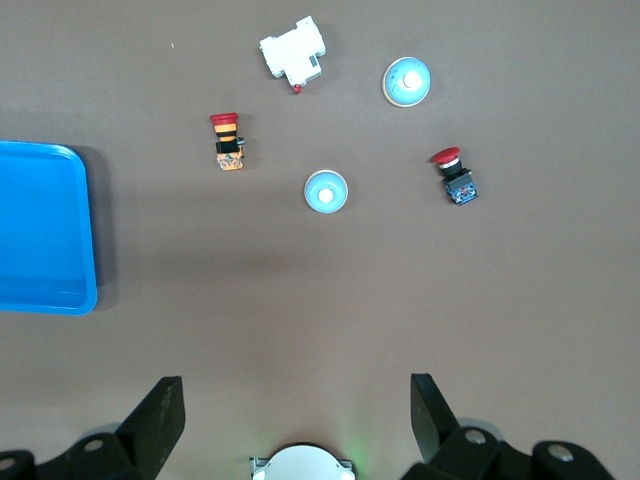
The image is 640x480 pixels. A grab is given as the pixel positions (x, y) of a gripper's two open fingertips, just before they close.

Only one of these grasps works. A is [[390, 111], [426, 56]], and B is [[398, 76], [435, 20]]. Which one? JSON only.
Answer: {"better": "A", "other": "finger_hits_object"}

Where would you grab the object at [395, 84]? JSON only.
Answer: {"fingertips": [[390, 56], [420, 109]]}

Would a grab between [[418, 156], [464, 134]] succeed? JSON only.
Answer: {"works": false, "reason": "slips"}

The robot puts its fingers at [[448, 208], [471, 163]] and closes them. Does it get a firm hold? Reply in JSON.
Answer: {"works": true}

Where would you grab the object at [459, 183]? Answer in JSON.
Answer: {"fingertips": [[435, 184], [472, 166]]}

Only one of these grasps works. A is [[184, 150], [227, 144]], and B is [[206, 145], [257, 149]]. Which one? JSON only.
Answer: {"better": "B", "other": "finger_hits_object"}

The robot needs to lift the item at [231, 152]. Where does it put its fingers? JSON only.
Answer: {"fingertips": [[211, 144], [252, 140]]}

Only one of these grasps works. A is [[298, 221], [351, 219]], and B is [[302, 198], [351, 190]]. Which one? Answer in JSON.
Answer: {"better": "B", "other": "misses"}

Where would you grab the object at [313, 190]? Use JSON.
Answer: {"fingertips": [[299, 189], [353, 191]]}

